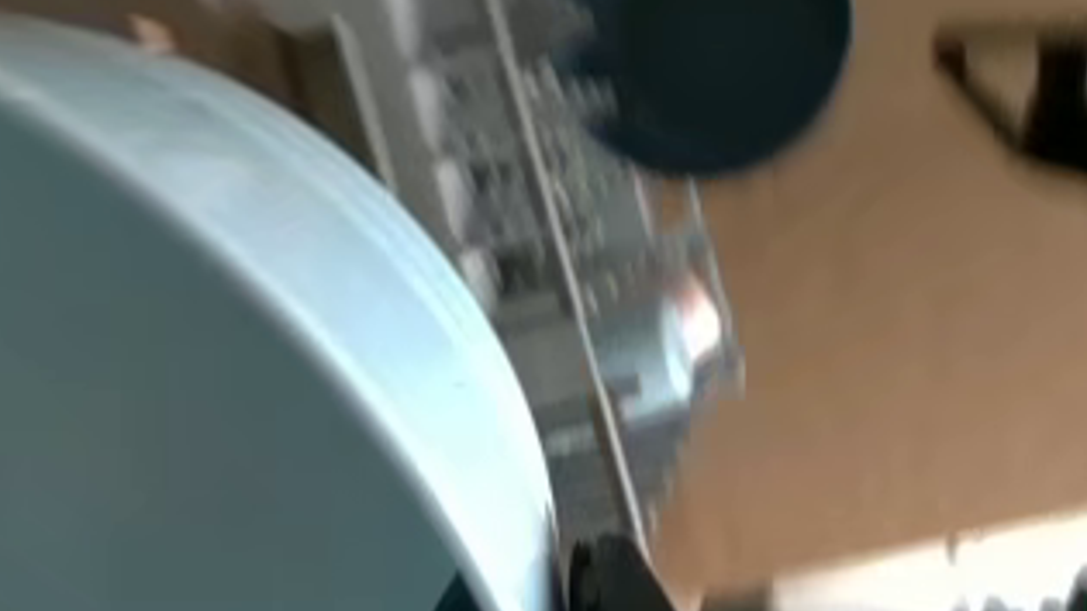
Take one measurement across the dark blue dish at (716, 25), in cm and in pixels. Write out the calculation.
True span: about 19.0 cm
Edges: (553, 22), (850, 22)
Span in the image = 850 - 553 = 297 px
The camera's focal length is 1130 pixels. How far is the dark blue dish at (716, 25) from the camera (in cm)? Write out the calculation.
Distance from the camera = focal length * true span / span in the image = 1130 * 19.0 / 297 = 72.3 cm
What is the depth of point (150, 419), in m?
0.12
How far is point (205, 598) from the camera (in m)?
0.12
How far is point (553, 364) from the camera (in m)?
0.48
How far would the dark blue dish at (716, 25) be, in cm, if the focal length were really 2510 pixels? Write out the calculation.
Distance from the camera = focal length * true span / span in the image = 2510 * 19.0 / 297 = 160.6 cm
